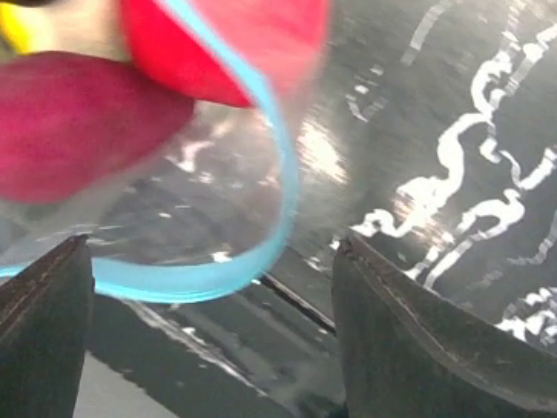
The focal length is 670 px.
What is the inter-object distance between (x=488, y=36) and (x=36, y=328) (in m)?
0.328

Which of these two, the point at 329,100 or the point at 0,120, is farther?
the point at 329,100

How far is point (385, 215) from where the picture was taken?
40.8 cm

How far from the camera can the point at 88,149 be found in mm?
192

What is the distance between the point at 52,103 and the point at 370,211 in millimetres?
257

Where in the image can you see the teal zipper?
(287, 183)

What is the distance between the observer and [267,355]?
448 millimetres

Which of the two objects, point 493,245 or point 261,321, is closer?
point 493,245

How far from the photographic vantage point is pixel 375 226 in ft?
1.346

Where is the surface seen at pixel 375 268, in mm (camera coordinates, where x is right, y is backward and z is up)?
(17, -123, -10)

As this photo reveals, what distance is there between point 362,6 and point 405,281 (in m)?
0.279

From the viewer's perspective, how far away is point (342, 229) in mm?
413

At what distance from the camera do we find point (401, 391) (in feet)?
0.313

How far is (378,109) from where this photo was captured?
1.265 feet

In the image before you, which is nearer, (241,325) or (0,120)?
(0,120)

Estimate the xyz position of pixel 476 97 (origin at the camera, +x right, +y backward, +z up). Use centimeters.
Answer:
(11.0, -38.0, 6.3)

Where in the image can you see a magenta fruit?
(59,119)

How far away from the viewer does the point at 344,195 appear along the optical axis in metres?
0.405

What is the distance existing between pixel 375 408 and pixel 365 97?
291mm
